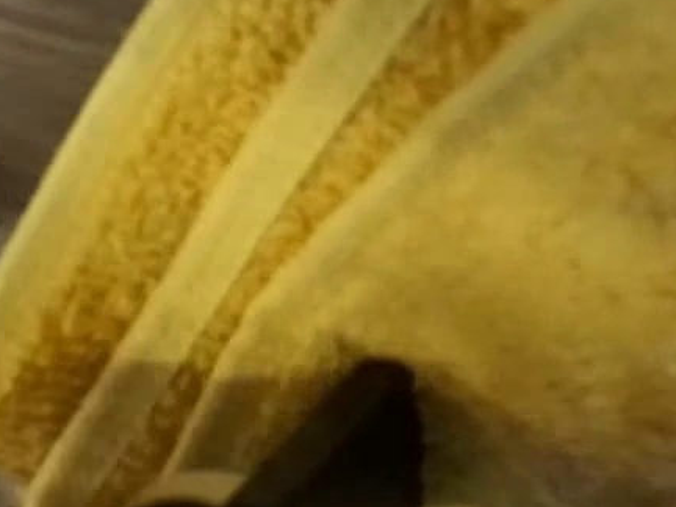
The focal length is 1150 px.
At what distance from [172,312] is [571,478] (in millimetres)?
52

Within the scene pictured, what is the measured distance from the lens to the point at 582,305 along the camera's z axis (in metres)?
0.125

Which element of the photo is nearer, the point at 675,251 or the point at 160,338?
the point at 675,251

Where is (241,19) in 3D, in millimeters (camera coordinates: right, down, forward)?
(-10, -24, 121)

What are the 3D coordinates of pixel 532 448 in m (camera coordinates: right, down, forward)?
(0.024, 0.024, 0.137)

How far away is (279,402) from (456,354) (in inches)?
0.91

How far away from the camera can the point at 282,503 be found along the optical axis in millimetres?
113

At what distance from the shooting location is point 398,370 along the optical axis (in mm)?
138

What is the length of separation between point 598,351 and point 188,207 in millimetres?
49

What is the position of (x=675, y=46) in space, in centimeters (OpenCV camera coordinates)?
(3.3, -2.0, 10.8)

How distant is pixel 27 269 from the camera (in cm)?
14.2

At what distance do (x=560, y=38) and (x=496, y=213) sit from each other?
21mm

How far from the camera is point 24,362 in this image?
0.148 metres

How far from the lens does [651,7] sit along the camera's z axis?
10.7 cm

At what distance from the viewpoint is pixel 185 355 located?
0.143 meters

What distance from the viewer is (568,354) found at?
0.129 metres

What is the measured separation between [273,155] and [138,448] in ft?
0.147

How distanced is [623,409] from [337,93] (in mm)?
48

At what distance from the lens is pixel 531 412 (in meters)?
0.135
